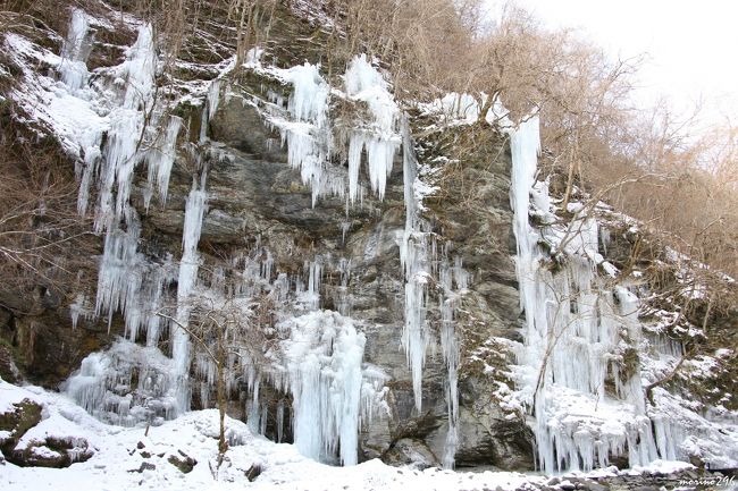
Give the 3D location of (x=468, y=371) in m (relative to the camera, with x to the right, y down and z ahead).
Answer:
(2.19, 2.78, 12.29)

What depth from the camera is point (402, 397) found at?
1209 cm

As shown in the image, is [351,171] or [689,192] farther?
[689,192]

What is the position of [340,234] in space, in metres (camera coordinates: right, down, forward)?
(-0.70, -0.27, 13.48)

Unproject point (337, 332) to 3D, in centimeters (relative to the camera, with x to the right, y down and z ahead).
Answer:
(-71, 198, 1261)

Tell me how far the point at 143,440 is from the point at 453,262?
756 cm

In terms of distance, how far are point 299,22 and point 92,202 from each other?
28.4ft

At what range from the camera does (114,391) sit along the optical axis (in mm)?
11281

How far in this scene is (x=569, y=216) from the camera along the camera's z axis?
52.7 ft

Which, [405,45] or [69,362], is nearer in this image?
[69,362]

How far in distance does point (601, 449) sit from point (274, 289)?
8.00 m

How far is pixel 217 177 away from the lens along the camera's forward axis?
1284 centimetres

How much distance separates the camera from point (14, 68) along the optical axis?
11.8 metres

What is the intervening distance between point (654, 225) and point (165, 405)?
1424 centimetres

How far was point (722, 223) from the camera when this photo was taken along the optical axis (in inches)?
623

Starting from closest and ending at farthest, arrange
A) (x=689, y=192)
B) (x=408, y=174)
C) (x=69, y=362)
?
1. (x=69, y=362)
2. (x=408, y=174)
3. (x=689, y=192)

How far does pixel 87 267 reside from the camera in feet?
38.9

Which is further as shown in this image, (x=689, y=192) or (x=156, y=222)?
(x=689, y=192)

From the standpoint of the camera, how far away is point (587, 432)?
11.8m

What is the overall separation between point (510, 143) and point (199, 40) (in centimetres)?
895

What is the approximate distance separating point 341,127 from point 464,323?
542 centimetres

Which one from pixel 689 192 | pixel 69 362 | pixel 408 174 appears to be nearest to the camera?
pixel 69 362

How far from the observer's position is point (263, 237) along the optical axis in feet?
43.5
